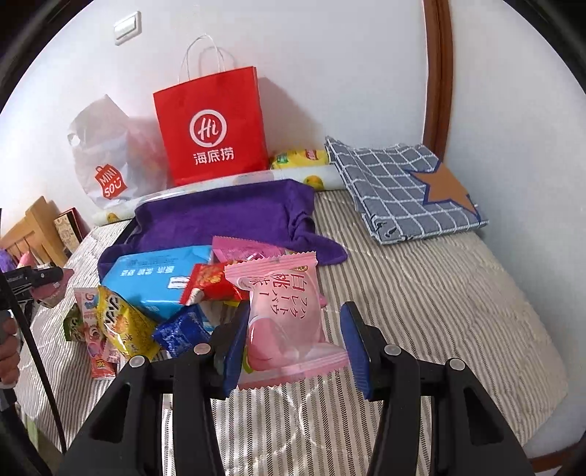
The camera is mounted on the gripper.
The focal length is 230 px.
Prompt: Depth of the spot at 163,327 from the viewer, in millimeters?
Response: 165 millimeters

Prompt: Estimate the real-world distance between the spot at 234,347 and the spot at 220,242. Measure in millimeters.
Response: 181 millimeters

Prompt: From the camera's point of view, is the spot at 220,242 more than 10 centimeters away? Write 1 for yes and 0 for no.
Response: 1

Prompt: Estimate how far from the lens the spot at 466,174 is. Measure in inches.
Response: 16.8 inches

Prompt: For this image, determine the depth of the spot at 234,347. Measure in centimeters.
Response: 7.6 centimeters

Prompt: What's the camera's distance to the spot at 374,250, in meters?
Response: 0.302 meters

